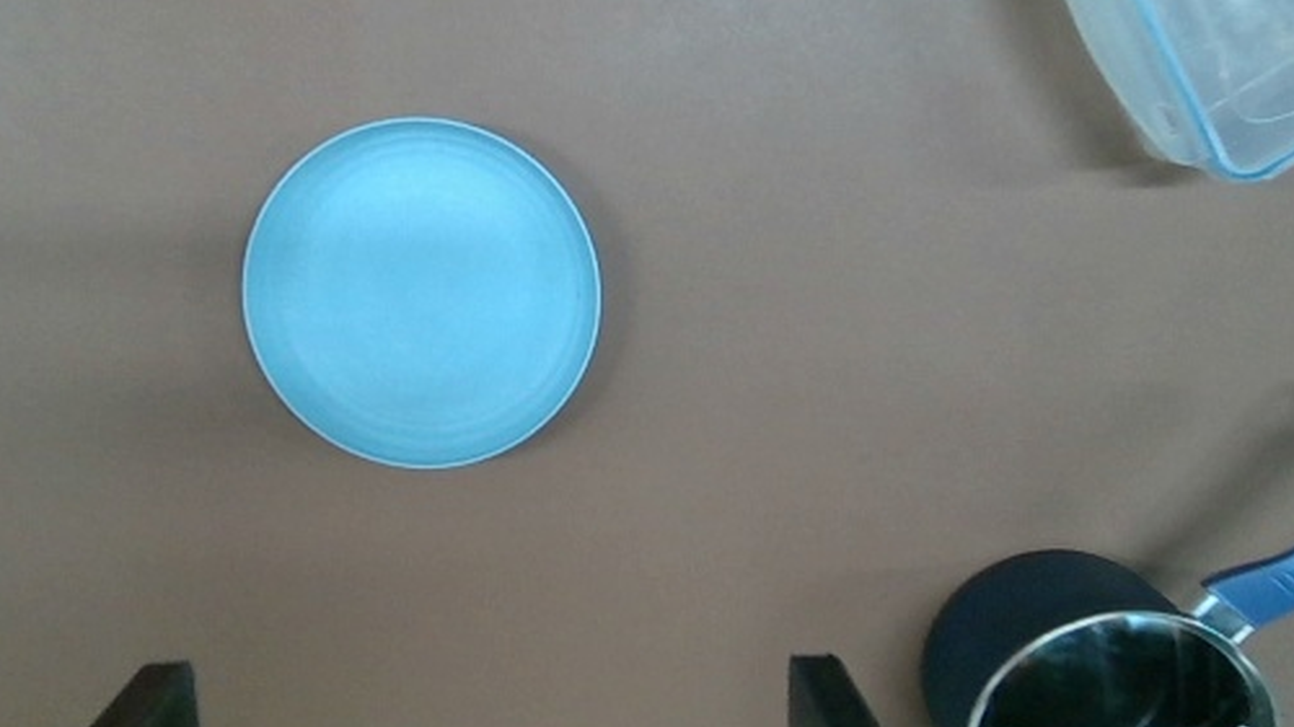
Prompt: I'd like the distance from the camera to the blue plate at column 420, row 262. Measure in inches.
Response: 22.4 in

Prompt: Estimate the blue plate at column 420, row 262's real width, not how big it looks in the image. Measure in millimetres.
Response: 200 mm

